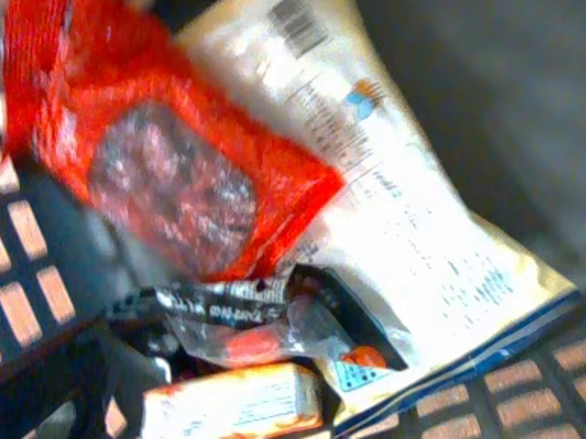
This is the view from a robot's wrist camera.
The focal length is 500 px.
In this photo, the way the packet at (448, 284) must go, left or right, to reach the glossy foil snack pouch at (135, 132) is left.
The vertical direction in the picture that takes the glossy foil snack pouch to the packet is down.
